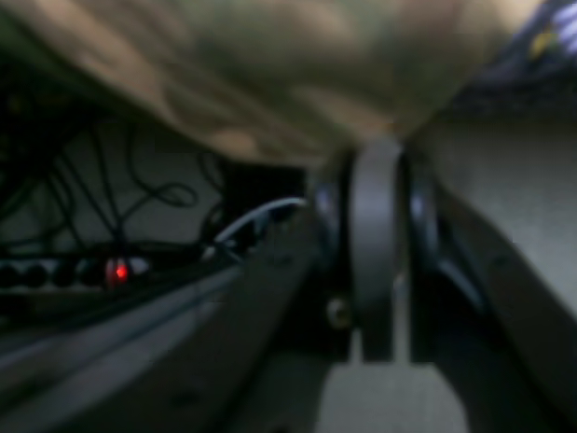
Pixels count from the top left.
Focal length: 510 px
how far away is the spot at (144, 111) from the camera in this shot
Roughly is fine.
0.17 meters
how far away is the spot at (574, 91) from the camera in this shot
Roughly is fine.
0.14 meters
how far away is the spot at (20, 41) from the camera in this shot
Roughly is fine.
0.16 meters
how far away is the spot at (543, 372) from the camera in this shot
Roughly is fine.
0.06 meters
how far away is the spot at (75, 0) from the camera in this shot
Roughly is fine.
0.15 meters
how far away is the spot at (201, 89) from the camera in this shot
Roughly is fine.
0.16 meters
